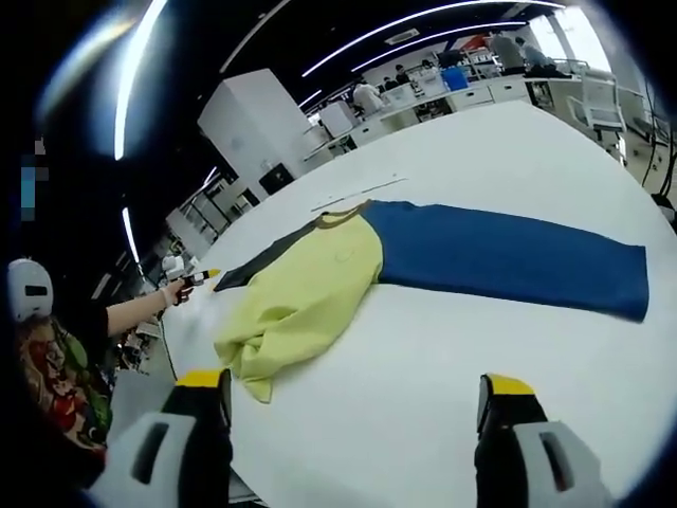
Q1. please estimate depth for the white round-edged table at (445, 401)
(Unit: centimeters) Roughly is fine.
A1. 13

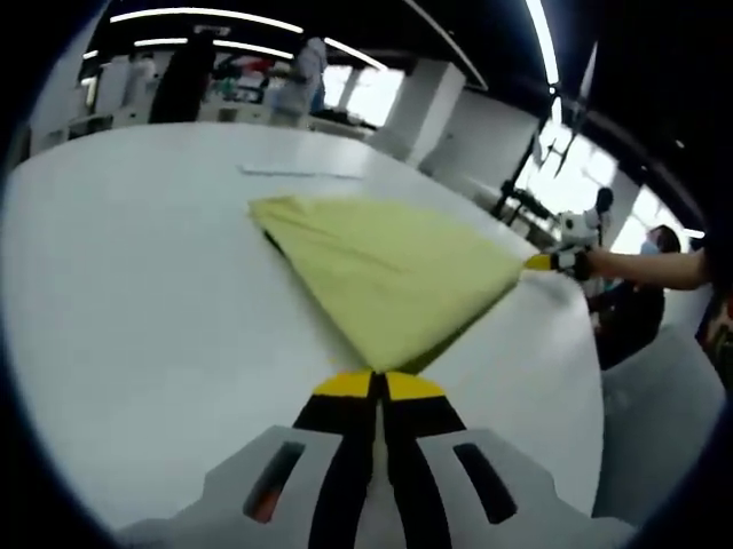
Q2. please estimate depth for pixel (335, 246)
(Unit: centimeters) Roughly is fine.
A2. 22

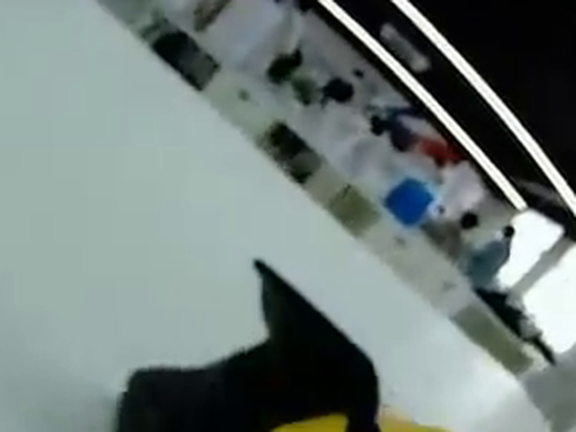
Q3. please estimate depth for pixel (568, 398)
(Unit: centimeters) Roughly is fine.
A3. 203

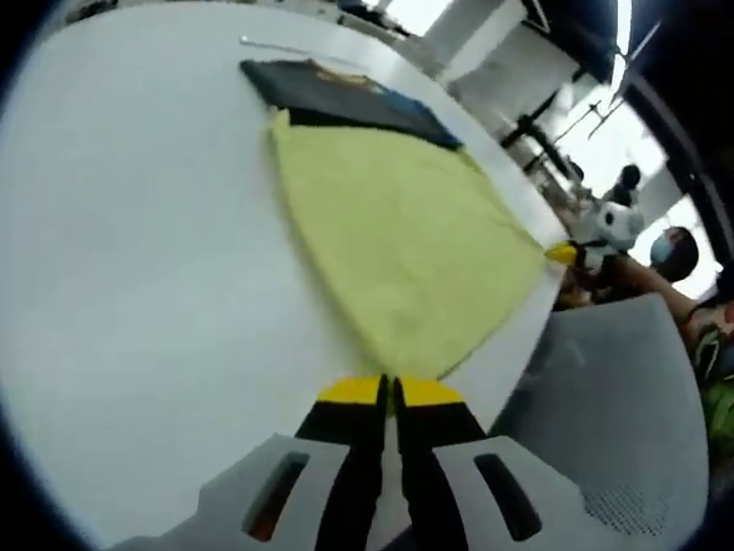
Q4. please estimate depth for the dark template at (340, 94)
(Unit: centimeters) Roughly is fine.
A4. 28

